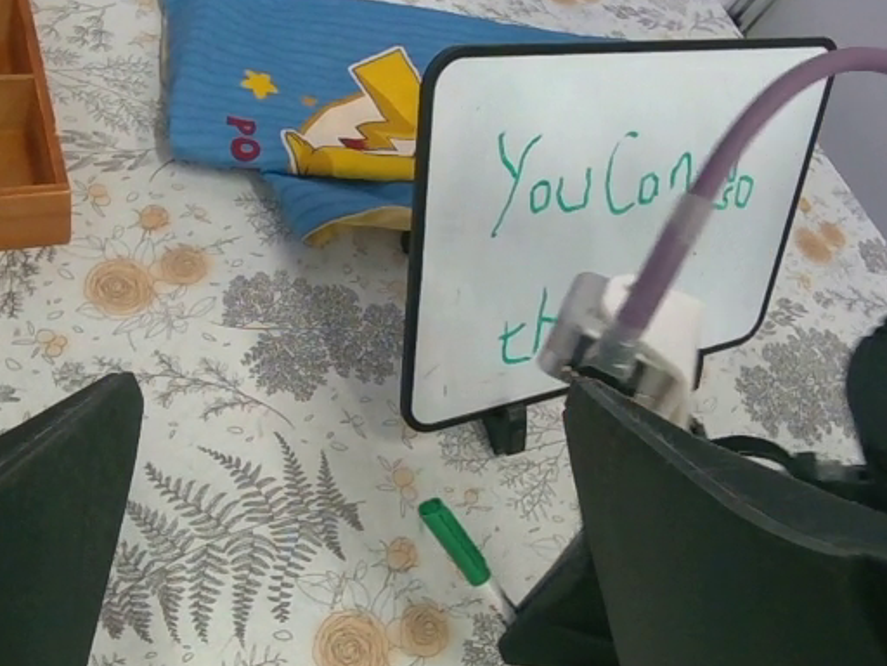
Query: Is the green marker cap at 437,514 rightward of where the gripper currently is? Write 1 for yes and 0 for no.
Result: 1
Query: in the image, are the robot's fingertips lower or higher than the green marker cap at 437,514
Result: Higher.
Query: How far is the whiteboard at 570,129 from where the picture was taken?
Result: Around 38.5 centimeters.
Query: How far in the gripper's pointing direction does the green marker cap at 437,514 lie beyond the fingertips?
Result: Around 8.8 centimeters.
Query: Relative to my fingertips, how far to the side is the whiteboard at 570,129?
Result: 10.7 centimeters to the right.
